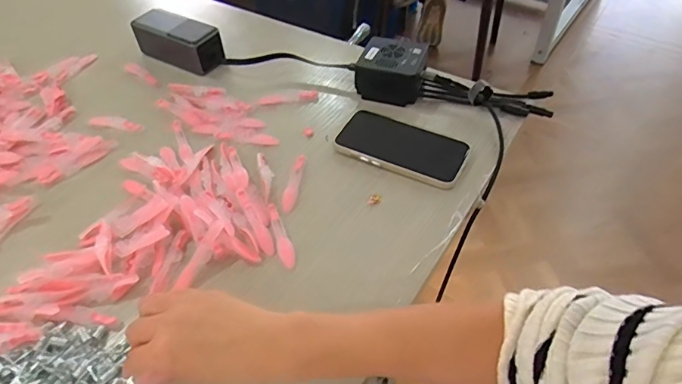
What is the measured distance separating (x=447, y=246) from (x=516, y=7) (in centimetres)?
203.2

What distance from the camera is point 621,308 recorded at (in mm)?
295

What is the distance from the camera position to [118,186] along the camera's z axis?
0.528 metres

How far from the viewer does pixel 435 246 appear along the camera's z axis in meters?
0.467

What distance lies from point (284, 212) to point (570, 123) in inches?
56.31

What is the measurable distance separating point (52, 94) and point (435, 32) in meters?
1.512

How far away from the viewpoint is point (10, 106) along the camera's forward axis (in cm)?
62.2

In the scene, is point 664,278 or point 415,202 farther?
point 664,278

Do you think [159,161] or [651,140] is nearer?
[159,161]

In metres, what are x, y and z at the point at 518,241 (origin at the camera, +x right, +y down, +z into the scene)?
(0.492, 0.138, 1.338)

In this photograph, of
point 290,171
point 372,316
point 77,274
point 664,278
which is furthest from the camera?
point 664,278

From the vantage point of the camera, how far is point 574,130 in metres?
1.584

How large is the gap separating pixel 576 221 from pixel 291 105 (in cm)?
110.4

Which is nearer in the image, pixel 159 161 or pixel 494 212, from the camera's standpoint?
pixel 159 161

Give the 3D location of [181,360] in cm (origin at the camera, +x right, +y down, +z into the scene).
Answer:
(-10.9, 11.5, 32.9)

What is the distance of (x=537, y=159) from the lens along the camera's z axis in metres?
1.521

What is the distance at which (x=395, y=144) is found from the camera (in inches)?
21.17

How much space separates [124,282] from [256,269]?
0.386 feet

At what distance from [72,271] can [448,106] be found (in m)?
0.442

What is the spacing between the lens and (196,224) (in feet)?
1.557

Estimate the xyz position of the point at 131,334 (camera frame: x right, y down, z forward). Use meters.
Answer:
(-0.155, 0.106, 0.358)

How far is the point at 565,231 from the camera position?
1.366 metres

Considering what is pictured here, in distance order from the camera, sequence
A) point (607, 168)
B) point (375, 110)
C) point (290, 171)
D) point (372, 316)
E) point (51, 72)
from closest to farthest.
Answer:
point (372, 316) < point (290, 171) < point (375, 110) < point (51, 72) < point (607, 168)
